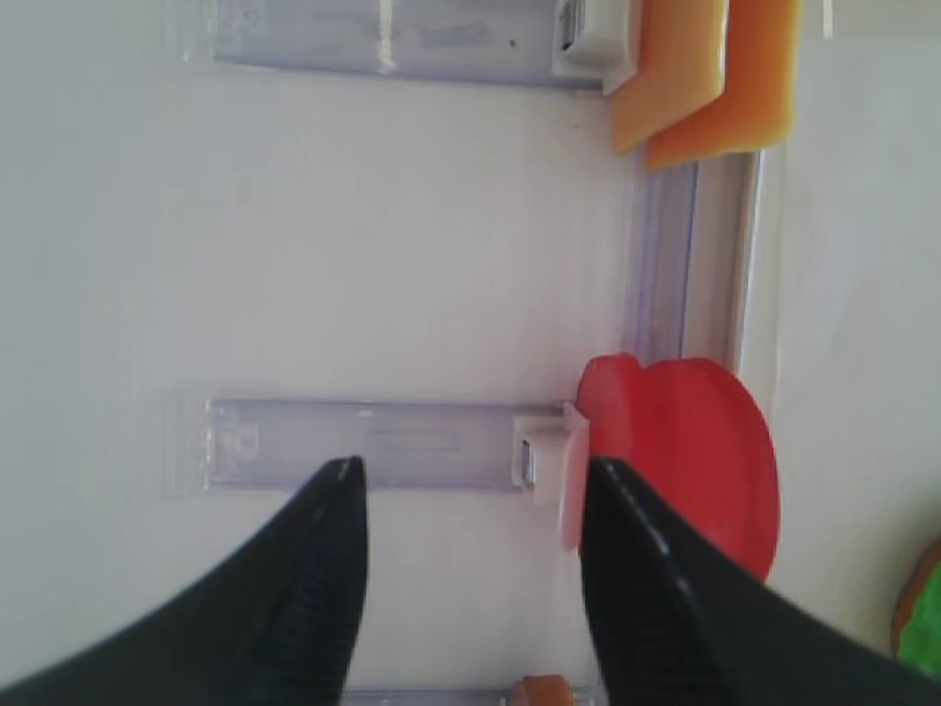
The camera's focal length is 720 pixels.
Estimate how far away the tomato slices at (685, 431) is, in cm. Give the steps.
Physical size ≈ 6.9 cm
Edges: (590, 361), (777, 500)
Size in the image = √((777 - 590)² + (500 - 361)²) = 233 px
Distance from the camera = focal length × physical size / size in the image = 720 × 6.9 / 233 = 21.3 cm
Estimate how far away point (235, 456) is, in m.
0.268
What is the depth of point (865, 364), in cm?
28.2
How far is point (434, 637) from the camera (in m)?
0.281
